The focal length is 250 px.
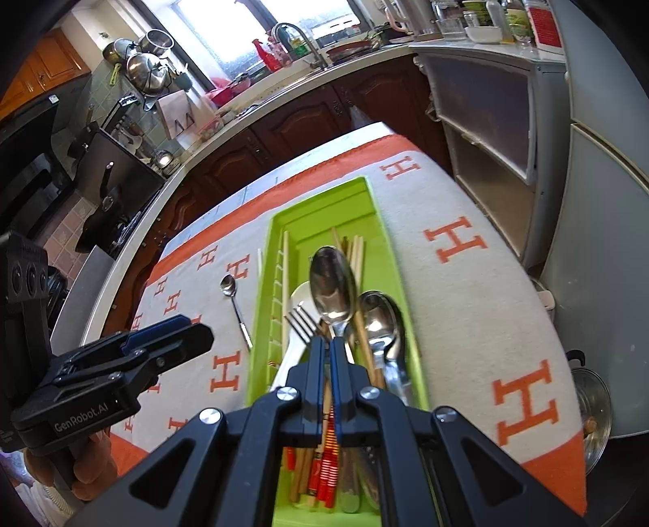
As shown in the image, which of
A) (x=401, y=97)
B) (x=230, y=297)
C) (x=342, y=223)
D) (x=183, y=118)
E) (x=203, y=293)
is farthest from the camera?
(x=183, y=118)

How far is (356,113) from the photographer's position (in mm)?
806

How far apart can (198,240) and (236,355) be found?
343 mm

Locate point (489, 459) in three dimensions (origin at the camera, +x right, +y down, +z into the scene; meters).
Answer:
(0.045, 0.050, 0.043)

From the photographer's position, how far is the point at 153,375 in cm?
9.7

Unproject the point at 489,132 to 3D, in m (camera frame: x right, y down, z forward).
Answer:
(0.469, -0.418, 0.496)

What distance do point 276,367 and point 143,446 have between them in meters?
0.296

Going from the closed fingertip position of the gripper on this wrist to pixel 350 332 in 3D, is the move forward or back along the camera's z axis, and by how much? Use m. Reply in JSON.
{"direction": "forward", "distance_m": 0.054}

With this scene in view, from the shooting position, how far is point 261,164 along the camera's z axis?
0.961 meters

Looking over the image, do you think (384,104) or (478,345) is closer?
(478,345)

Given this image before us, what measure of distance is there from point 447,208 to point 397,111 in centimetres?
86.7

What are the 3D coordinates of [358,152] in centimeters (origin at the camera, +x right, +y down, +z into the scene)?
(5.6, -21.1, 37.1)

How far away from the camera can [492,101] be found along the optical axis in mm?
402

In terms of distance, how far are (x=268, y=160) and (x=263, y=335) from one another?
3.149 feet

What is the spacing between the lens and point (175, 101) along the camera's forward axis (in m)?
0.843

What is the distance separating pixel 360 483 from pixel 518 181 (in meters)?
0.746

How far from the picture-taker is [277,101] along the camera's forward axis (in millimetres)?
760

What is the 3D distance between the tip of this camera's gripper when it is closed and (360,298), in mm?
72

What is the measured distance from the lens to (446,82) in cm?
55.9

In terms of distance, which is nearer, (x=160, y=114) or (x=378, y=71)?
(x=378, y=71)

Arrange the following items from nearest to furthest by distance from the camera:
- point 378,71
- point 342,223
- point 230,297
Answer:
1. point 342,223
2. point 230,297
3. point 378,71

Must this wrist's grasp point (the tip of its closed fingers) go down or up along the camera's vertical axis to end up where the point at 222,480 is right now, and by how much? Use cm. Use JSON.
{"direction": "down", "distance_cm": 2.3}

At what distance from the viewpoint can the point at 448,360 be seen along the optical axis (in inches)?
5.91

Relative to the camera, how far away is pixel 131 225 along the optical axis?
2.388ft

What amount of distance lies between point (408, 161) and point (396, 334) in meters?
0.246

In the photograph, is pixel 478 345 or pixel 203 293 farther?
pixel 203 293

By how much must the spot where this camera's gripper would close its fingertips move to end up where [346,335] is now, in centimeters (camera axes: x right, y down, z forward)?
(1.5, 0.5, 5.4)
